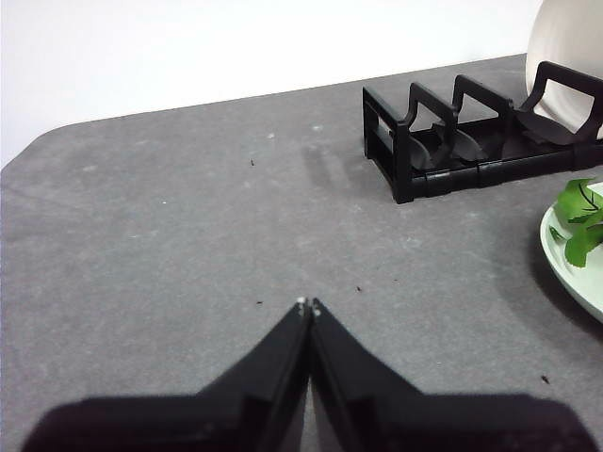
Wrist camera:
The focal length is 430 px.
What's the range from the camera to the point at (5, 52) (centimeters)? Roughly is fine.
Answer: 64 cm.
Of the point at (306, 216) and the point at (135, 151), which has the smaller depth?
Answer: The point at (306, 216).
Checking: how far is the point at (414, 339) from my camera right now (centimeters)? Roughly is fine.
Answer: 27 cm.
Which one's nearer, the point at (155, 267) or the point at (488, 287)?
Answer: The point at (488, 287).
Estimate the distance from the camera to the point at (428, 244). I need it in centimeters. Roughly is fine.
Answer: 34 cm.
